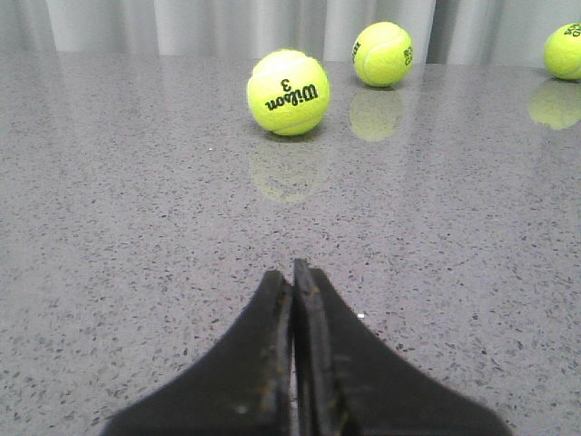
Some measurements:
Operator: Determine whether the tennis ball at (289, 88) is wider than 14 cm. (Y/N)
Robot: N
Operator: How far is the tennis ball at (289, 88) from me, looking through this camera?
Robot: About 34.3 cm
